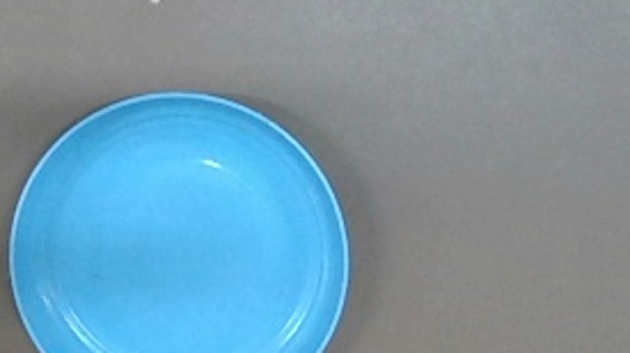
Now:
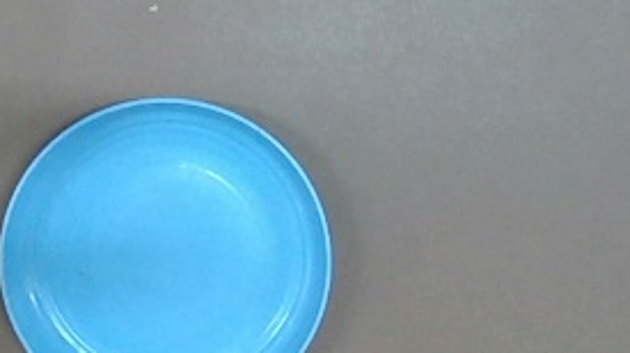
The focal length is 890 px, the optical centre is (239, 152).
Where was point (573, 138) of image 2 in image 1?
[603, 115]
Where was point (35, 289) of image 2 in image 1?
[48, 292]
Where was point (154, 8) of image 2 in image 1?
[156, 0]
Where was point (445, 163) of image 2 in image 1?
[466, 148]
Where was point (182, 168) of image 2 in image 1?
[191, 163]
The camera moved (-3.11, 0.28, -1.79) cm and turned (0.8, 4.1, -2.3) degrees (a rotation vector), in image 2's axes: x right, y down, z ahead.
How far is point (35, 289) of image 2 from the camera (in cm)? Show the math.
In image 1: (48, 292)
Lens distortion: small
Without the rotation = (48, 292) rotated by (-0.8, -4.1, 2.3) degrees = (-26, 298)
Disparity in x = -26 − 35 = -61 px
Pixels from centre = -26 − 239 = -265 px
Depth = (focal length × move right − pixels from centre × move ahead) ÷ disparity = (890 × (-3.11) − (-265) × (-1.79)) ÷ (-61) = (-2767.9 − 474.35) ÷ (-61) = -3242.25 ÷ (-61) = 53.2 cm
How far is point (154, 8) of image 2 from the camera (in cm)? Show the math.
In image 1: (156, 0)
Lens distortion: small
Without the rotation = (156, 0) rotated by (-0.8, -4.1, 2.3) degrees = (97, 7)
Disparity in x = 97 − 154 = -57 px
Pixels from centre = 97 − 239 = -142 px
Depth = (focal length × move right − pixels from centre × move ahead) ÷ disparity = (890 × (-3.11) − (-142) × (-1.79)) ÷ (-57) = (-2767.9 − 254.18) ÷ (-57) = -3022.08 ÷ (-57) = 53.0 cm
